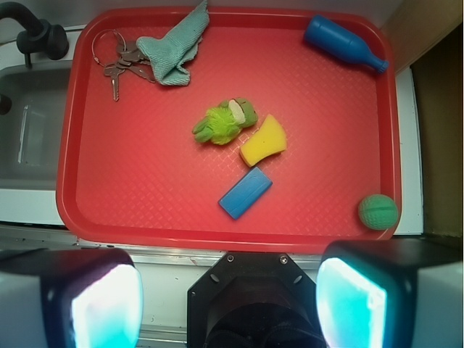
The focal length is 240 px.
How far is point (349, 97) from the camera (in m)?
0.30
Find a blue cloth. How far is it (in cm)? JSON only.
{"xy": [172, 45], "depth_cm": 29.6}
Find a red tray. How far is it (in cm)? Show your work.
Pixel: (88, 209)
Edge pixels: (64, 122), (397, 135)
Size in the image = sqrt((397 - 64)^2 + (135 - 122)^2) = 333 px
Physical size: about 41.7 cm
Distance = focal length * physical size / size in the image = 240 * 41.7 / 333 = 30.1 cm
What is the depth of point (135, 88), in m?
0.31
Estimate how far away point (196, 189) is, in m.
0.29
